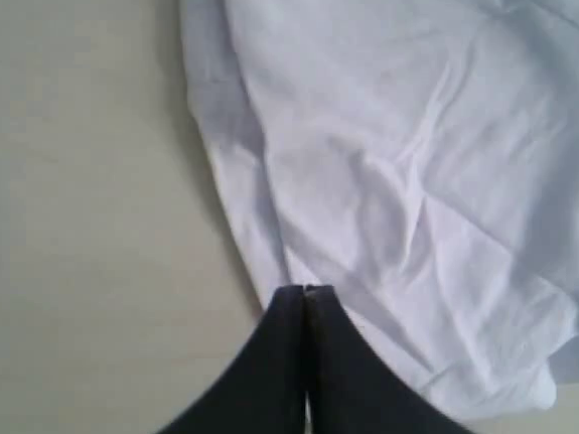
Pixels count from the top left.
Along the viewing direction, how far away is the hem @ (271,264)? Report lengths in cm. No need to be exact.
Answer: ~18cm.
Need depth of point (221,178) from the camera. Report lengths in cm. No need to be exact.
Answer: ~16cm.
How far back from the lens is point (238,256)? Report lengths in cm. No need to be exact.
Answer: ~18cm.
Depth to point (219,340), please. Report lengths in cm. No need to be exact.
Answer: ~19cm.
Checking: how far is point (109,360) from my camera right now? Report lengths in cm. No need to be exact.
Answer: ~17cm.
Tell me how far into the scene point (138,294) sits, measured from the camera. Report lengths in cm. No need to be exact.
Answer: ~17cm.
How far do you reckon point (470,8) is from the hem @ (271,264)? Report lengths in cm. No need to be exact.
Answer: ~12cm.
